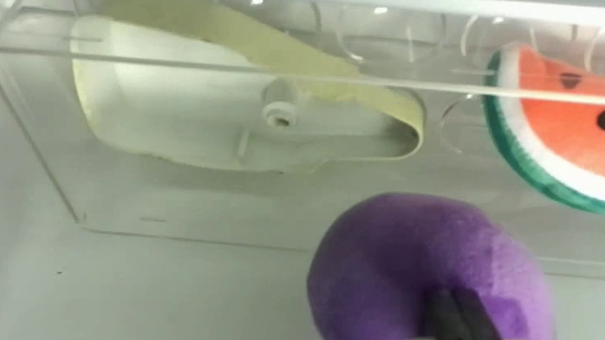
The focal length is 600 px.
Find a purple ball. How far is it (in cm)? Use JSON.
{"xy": [410, 245], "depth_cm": 17.2}
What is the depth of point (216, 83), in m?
0.274
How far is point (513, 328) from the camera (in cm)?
16.1
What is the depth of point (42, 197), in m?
0.301
